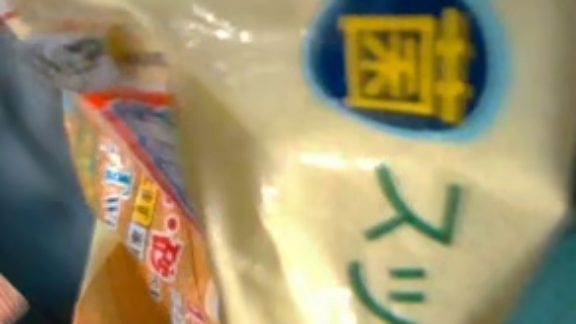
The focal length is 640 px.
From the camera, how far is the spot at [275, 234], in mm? The spot at [275, 234] appears at a camera distance of 71 millimeters.
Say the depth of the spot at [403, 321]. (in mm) The distance between the lens and the spot at [403, 321] is 67 millimeters.
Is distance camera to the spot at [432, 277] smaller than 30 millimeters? No
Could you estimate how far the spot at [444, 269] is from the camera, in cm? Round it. Looking through the camera, the spot at [444, 269] is about 7 centimeters away.
